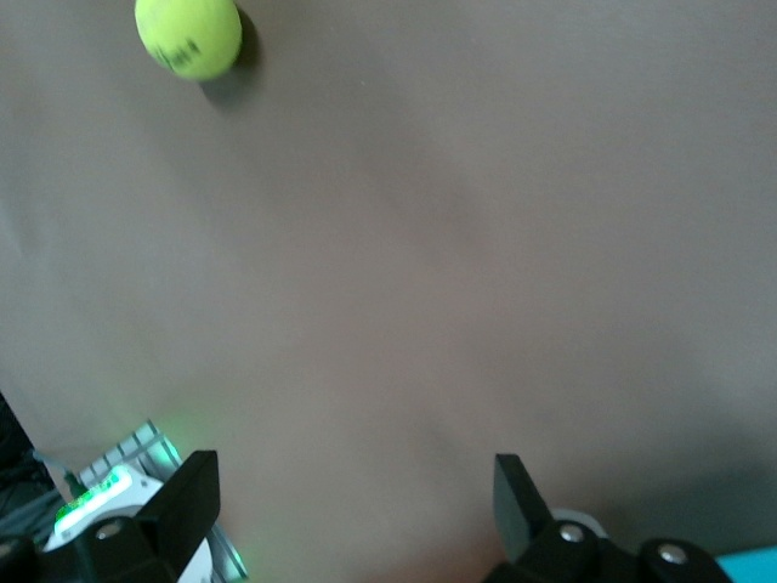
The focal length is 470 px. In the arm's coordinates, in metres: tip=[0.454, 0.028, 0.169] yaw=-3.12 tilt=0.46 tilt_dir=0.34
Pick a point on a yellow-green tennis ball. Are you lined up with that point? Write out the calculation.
Yellow-green tennis ball: at (192, 37)
Going straight down, the gripper lands at: (477, 327)
Error right in the image ≈ -0.166 m
Error up in the image ≈ 0.179 m
Image right, in the arm's axes = (cos(yaw), sin(yaw)) = (cos(-3.12), sin(-3.12)) = (-1.000, -0.022)
Image up, in the arm's axes = (-sin(yaw), cos(yaw)) = (0.022, -1.000)
Move = error right · image right + error up · image up = -0.166 · (-1.000, -0.022) + 0.179 · (0.022, -1.000) = (0.170, -0.175) m
Target = tip + move = (0.454, 0.028) + (0.170, -0.175) = (0.624, -0.147) m
Distance to move = √(0.170² + (-0.175)²) = 0.244 m
Lined up (within 0.02 m)? 0.244 ≥ 0.02, so no
